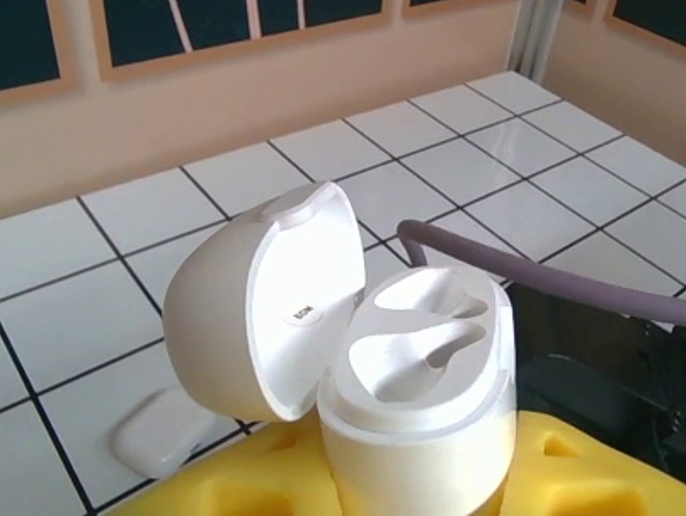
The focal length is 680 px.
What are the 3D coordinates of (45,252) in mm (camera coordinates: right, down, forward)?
(-242, -5, 573)

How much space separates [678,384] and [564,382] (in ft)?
0.163

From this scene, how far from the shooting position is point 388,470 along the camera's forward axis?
0.070 meters

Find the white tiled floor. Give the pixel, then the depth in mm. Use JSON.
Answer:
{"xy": [14, 360], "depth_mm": 490}

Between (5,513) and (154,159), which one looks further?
(154,159)

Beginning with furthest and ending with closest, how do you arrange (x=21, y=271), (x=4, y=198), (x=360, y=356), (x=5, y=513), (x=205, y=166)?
1. (x=205, y=166)
2. (x=4, y=198)
3. (x=21, y=271)
4. (x=5, y=513)
5. (x=360, y=356)

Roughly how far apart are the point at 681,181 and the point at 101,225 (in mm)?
611

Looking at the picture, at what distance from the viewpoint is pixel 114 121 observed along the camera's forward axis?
62.2 cm

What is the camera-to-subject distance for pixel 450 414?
0.229 feet

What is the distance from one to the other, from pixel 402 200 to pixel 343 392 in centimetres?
59.6

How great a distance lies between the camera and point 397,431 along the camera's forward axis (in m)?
0.070

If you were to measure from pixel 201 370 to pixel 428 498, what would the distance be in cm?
2.8

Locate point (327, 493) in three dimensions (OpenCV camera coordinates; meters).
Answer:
(-0.001, 0.024, 0.073)

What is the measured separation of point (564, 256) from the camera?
61.6 centimetres

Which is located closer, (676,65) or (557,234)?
(557,234)

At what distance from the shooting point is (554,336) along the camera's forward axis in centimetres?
19.3

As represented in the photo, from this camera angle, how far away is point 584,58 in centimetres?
87.7

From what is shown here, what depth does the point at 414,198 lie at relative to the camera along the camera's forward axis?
0.667 meters
